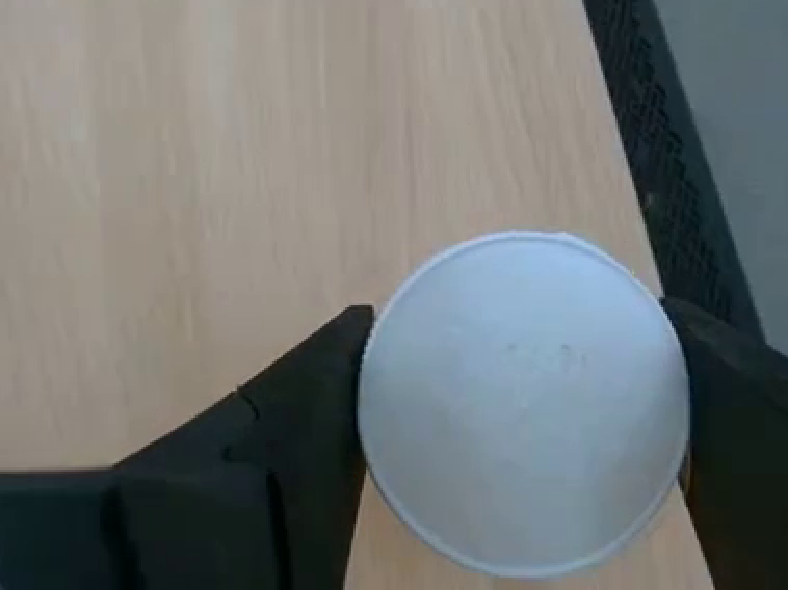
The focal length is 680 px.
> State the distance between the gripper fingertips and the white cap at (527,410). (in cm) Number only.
2
